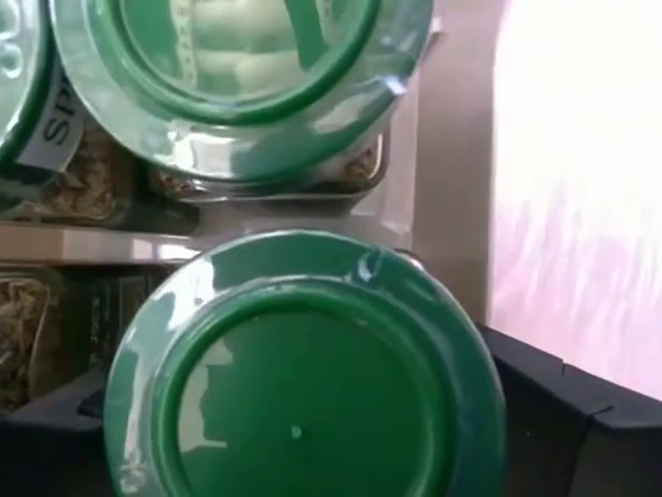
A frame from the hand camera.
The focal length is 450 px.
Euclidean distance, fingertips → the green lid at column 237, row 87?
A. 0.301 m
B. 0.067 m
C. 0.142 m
B. 0.067 m
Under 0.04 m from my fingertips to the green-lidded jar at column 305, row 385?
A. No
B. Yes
A. No
